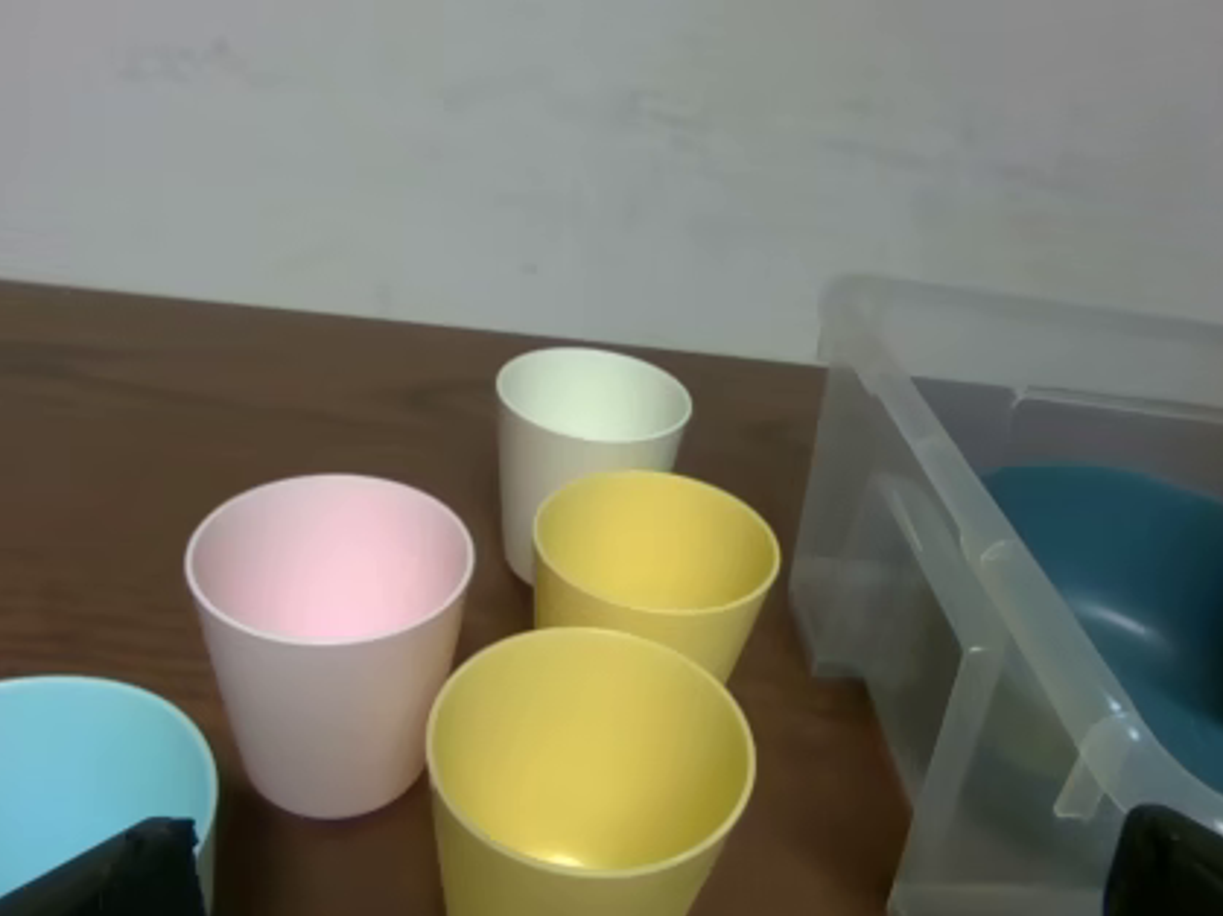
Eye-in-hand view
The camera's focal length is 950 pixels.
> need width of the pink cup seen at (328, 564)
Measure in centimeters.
6.8 centimeters
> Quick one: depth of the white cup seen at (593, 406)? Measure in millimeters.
389 millimeters
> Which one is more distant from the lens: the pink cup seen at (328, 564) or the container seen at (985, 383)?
the container
